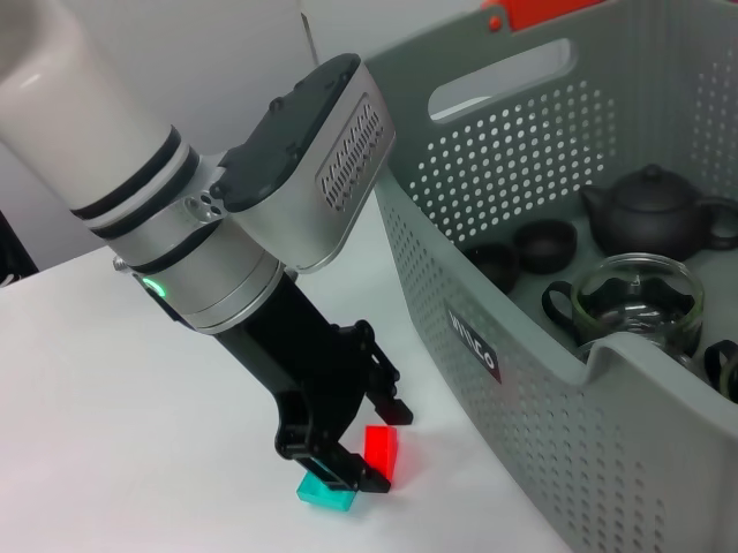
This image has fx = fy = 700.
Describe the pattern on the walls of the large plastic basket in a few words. rows of small round holes
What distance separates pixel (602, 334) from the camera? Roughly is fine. I'd say 42 cm.
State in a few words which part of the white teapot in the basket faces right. the teapot is black, not white; its handle
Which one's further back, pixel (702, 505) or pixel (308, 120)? Pixel (308, 120).
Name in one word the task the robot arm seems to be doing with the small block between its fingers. grasping
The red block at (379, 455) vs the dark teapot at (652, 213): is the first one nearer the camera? yes
